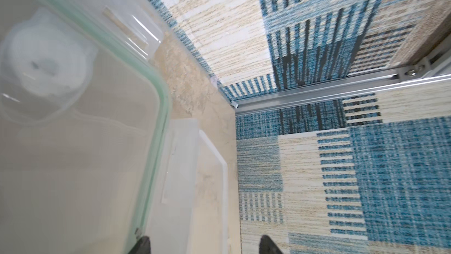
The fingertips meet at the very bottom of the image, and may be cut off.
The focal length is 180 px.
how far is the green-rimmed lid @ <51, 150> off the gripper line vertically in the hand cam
1.5 in up
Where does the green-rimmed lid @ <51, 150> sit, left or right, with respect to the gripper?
Left
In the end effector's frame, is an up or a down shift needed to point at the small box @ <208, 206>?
Down
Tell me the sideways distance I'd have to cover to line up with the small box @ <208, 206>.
0.1 in to the right
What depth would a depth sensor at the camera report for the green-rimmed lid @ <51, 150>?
Approx. 3.9 in
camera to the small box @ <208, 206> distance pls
Approx. 10.9 in
